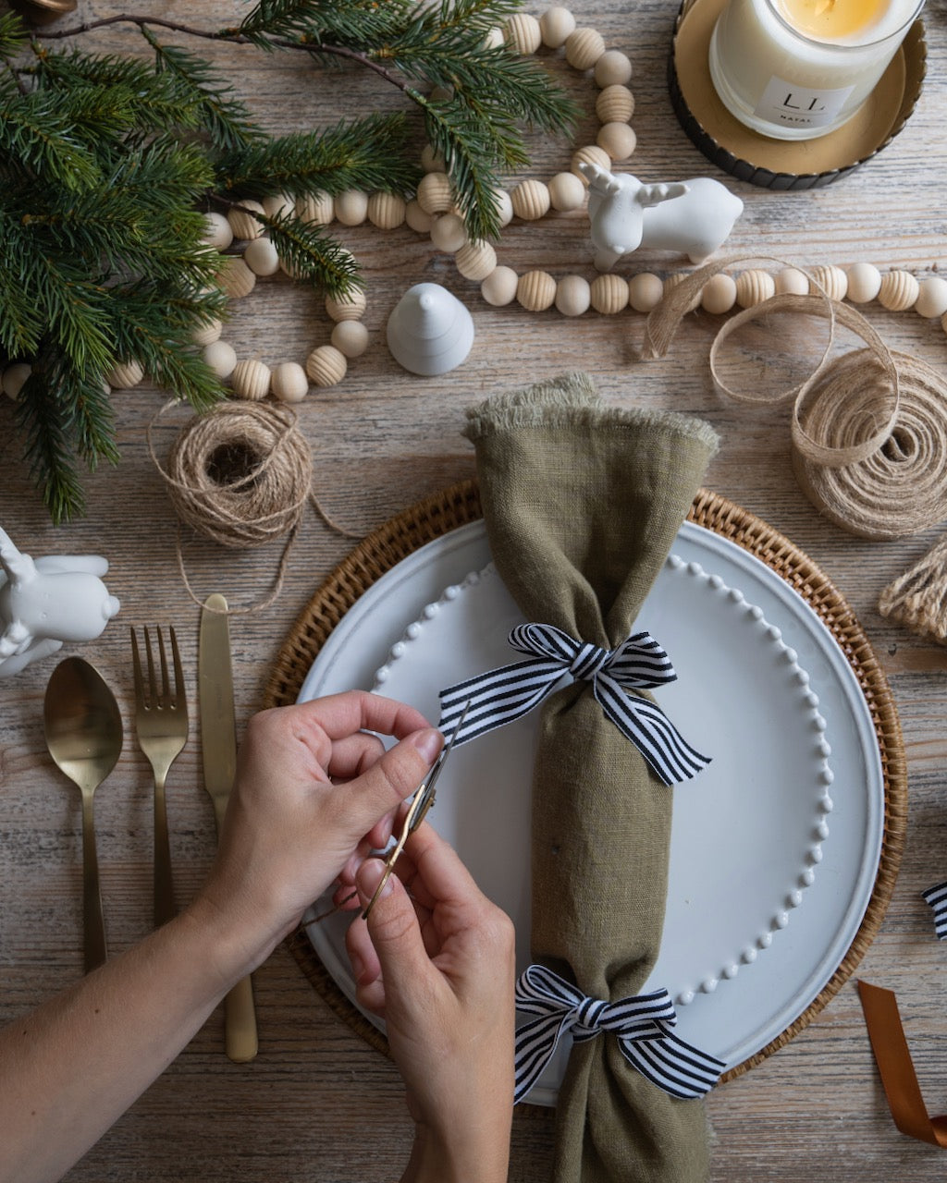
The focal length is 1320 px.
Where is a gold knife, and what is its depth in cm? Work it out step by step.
Location: (223, 784)
Opposite edges: (208, 599), (244, 1060)
Span in the image = sqrt((244 - 208)**2 + (1060 - 599)**2) = 462 px
True span ~ 24.3 cm
Depth = focal length * true span / span in the image = 1320 * 24.3 / 462 = 69.4 cm
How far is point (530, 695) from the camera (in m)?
0.65
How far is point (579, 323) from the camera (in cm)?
71.5
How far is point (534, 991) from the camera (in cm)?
62.9
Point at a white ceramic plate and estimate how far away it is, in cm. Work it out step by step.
Location: (726, 815)
Opposite edges: (371, 588), (863, 905)
Span in the image = sqrt((863 - 371)**2 + (905 - 588)**2) = 585 px
True span ~ 29.9 cm
Depth = focal length * true span / span in the image = 1320 * 29.9 / 585 = 67.5 cm
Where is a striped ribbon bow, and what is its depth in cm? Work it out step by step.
Location: (584, 665)
Opposite edges: (442, 691), (709, 760)
Span in the image = sqrt((709 - 442)**2 + (760 - 691)**2) = 276 px
True span ~ 13.4 cm
Depth = focal length * true span / span in the image = 1320 * 13.4 / 276 = 64.1 cm
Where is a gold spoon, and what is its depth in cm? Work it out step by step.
Location: (85, 767)
Opposite edges: (79, 658), (95, 966)
Span in the image = sqrt((95 - 79)**2 + (966 - 658)**2) = 308 px
True span ~ 16.2 cm
Depth = focal length * true span / span in the image = 1320 * 16.2 / 308 = 69.4 cm
